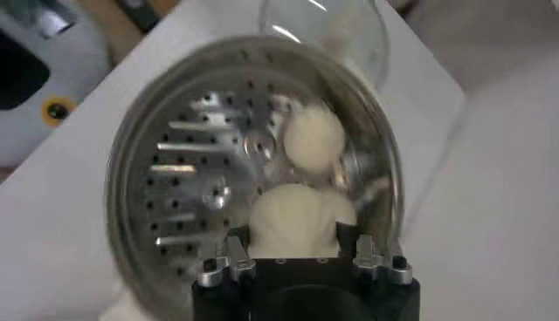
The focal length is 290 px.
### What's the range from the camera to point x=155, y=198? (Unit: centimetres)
29.5

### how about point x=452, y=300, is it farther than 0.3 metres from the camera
yes

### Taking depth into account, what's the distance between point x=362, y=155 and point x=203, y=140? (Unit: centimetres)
19.7

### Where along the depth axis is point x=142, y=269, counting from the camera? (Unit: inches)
10.9

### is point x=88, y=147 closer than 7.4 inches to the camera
no

